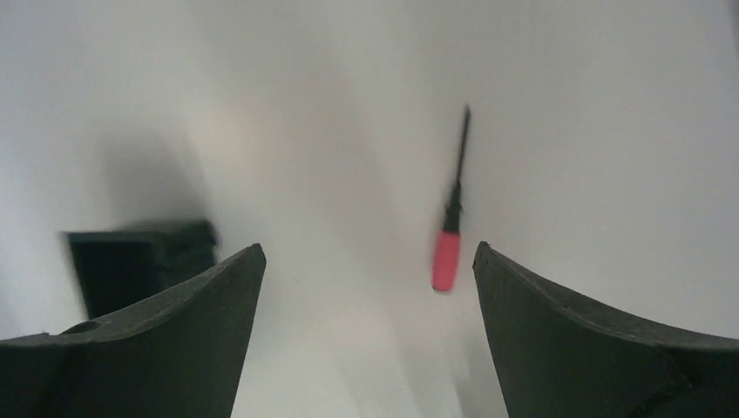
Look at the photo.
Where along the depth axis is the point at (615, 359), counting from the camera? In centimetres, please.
6.3 cm, roughly.
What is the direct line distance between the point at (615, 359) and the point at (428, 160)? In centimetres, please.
Looks like 27.4 cm.
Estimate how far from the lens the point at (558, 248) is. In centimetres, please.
The point at (558, 248) sits about 31.9 cm away.
